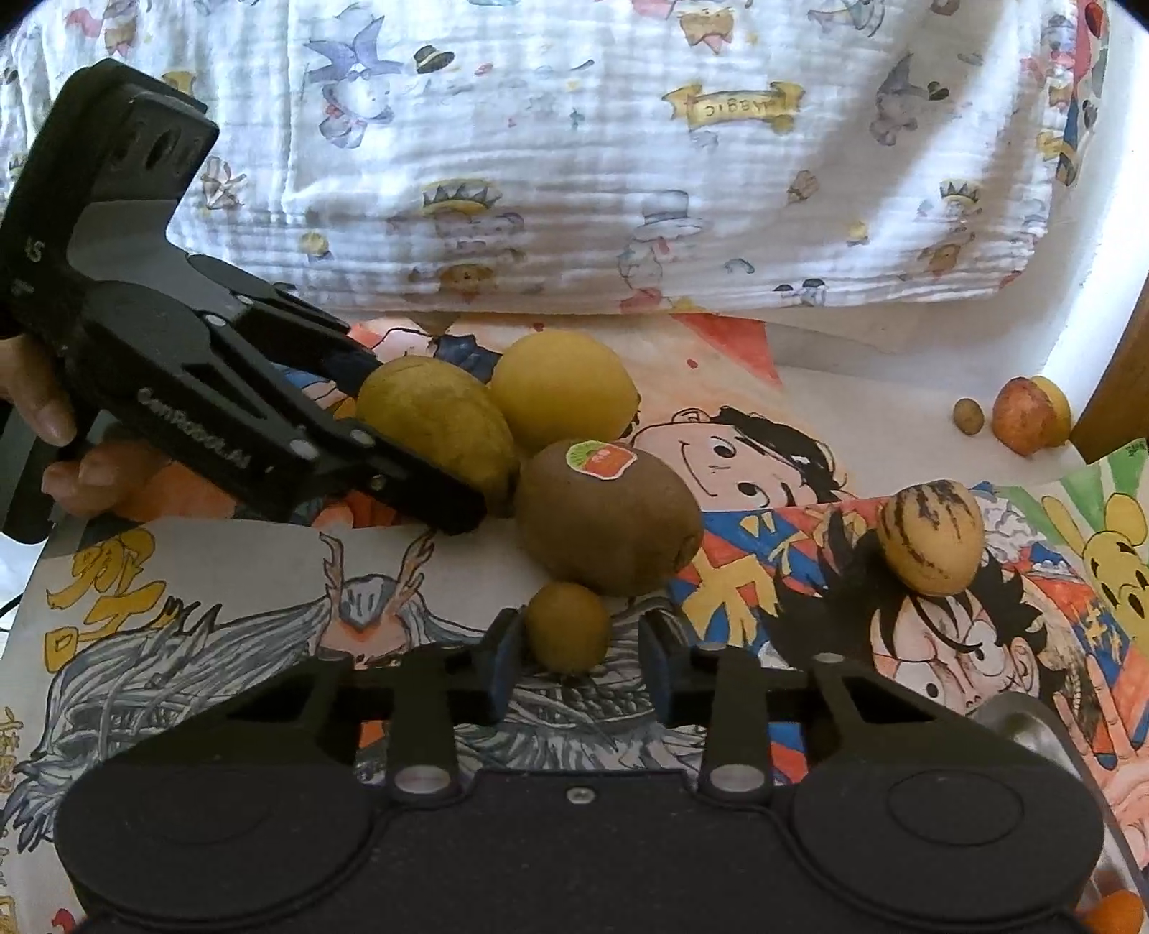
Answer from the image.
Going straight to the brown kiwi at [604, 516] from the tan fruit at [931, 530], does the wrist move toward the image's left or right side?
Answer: left
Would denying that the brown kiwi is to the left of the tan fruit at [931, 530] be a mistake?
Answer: yes
